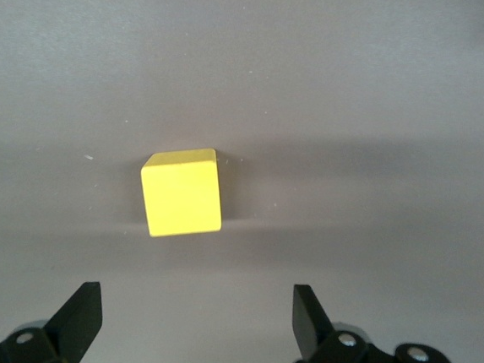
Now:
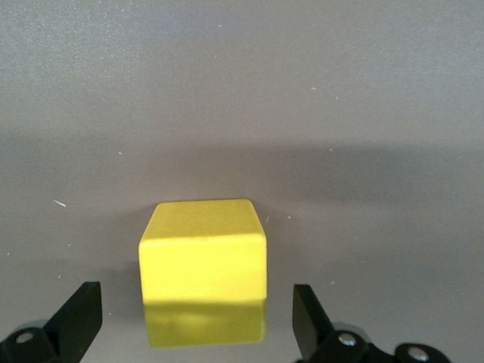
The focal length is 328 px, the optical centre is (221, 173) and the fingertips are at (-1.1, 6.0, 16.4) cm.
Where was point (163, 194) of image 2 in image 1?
[156, 147]
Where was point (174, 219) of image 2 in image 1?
[162, 159]
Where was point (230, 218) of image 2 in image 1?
[197, 156]
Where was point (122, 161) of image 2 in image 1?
[127, 126]
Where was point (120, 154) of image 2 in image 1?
[126, 121]
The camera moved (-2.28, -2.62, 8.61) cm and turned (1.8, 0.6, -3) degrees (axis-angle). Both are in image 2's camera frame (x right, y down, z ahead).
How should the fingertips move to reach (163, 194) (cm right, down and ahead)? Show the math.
In image 1: (156, 147)
Lens distortion: small
Corrected for the turn = (156, 147) rotated by (-1.8, -0.6, 3) degrees = (154, 154)
Disparity in y = 154 - 194 = -40 px
Pixels from centre = 154 - 173 = -19 px
Depth = (focal length * move down - pixels from centre * move ahead) / disparity = (328 * (-2.62) - (-19) * 8.61) / (-40) = (-859.36 - (-163.59)) / (-40) = -695.77 / (-40) = 17.4 cm
Right of the camera = (x - centre x) * depth / focal length = (163 - 221) * 17.4 / 328 = -3.1 cm
Down from the camera = (y - centre y) * depth / focal length = (194 - 173) * 17.4 / 328 = 1.1 cm
From the fingertips = (right, down, depth) - fingertips = (-3.1, 1.1, 17.4) - (-1.1, 6.0, 16.4) = (-2.0, -4.9, 1.0) cm
Between the fingers? no
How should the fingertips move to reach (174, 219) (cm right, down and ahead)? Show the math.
In image 1: (162, 159)
Lens distortion: small
Corrected for the turn = (162, 159) rotated by (-1.8, -0.6, 3) degrees = (159, 166)
Disparity in y = 166 - 219 = -53 px
Pixels from centre = 166 - 173 = -7 px
Depth = (focal length * move down - pixels from centre * move ahead) / disparity = (328 * (-2.62) - (-7) * 8.61) / (-53) = (-859.36 - (-60.27)) / (-53) = -799.09 / (-53) = 15.1 cm
Right of the camera = (x - centre x) * depth / focal length = (174 - 221) * 15.1 / 328 = -2.2 cm
Down from the camera = (y - centre y) * depth / focal length = (219 - 173) * 15.1 / 328 = 2.1 cm
From the fingertips = (right, down, depth) - fingertips = (-2.2, 2.1, 15.1) - (-1.1, 6.0, 16.4) = (-1.1, -3.9, -1.3) cm
Between the fingers? no
